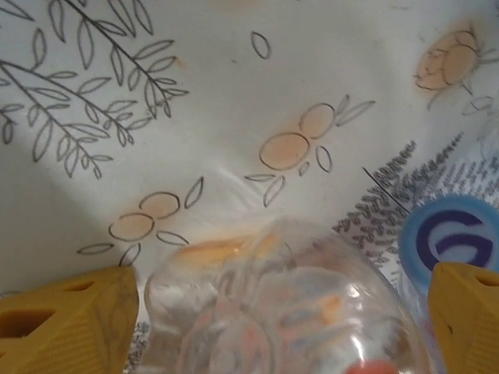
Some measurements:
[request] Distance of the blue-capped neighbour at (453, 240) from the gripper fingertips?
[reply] 5.0 cm
